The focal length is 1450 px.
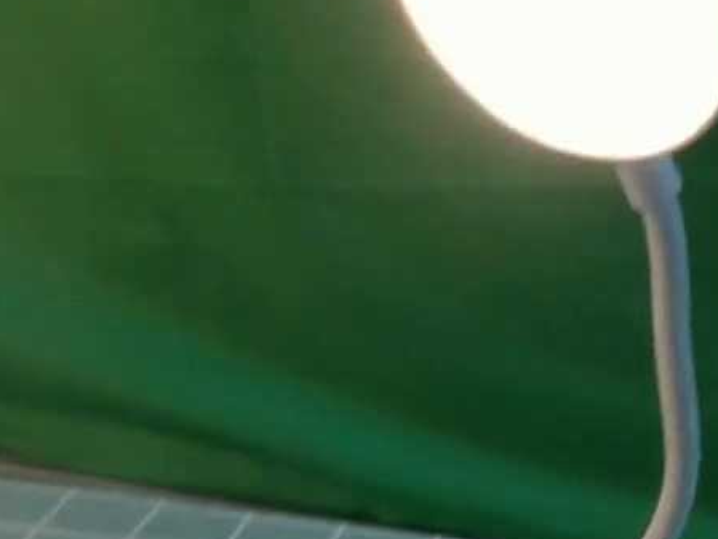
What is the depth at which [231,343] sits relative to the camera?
0.71 meters

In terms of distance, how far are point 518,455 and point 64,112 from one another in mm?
271

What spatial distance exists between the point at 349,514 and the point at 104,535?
0.12 metres

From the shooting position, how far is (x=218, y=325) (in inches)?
27.86

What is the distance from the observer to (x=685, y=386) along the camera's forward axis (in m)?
0.35

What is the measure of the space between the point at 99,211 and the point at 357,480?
18.1cm

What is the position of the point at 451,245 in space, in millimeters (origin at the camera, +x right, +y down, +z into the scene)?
(42, -11, 661)

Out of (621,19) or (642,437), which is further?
(642,437)

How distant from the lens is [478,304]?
2.179 feet

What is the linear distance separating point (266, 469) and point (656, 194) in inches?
16.64

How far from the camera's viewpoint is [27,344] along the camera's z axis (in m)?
0.73

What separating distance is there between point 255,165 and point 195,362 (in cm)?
10.2

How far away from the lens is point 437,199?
65.6 cm

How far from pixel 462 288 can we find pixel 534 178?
0.204ft

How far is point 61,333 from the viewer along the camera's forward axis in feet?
2.38

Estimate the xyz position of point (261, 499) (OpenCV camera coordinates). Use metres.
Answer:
(-0.049, 0.114, 0.713)

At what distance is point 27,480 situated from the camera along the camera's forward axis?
74.2cm

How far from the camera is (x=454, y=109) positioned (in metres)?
0.64

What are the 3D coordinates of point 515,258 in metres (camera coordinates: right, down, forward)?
(0.071, -0.005, 0.653)
